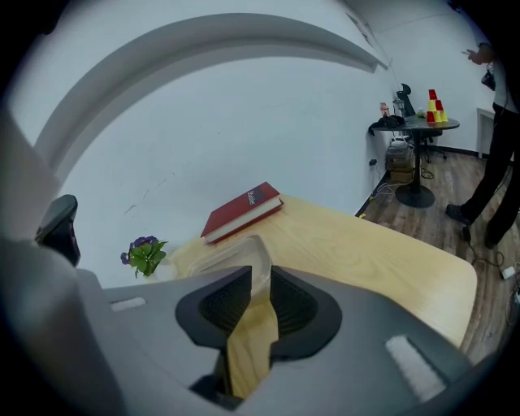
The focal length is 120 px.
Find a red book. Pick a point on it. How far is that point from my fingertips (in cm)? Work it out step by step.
Where the fingertips would meet: at (254, 263), depth: about 10.7 cm
Red book: at (258, 202), depth: about 32.0 cm
Forward = object depth - fingertip depth = 32.0 - 10.7 = 21.3 cm
Right of the fingertips: about -0.2 cm
Down from the fingertips: about -6.2 cm
Total distance = sqrt(forward^2 + right^2 + down^2) = sqrt(21.3^2 + (-0.2)^2 + (-6.2)^2) = 22.2 cm
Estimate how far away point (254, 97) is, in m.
0.408
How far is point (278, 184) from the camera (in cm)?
54.7
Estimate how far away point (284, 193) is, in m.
0.572
